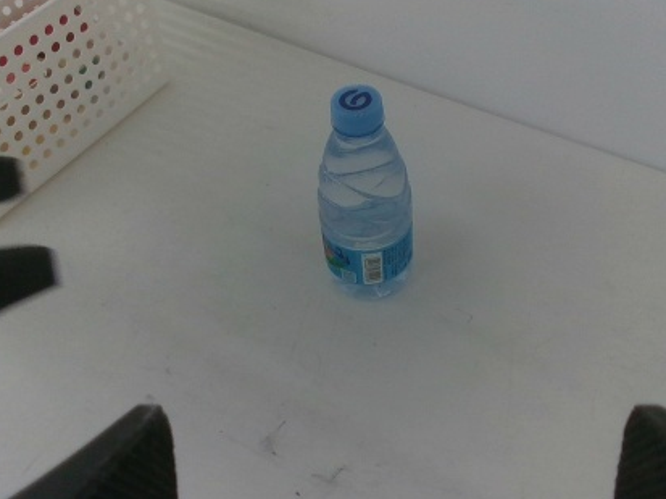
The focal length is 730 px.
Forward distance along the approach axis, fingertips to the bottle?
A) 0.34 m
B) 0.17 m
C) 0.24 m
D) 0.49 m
A
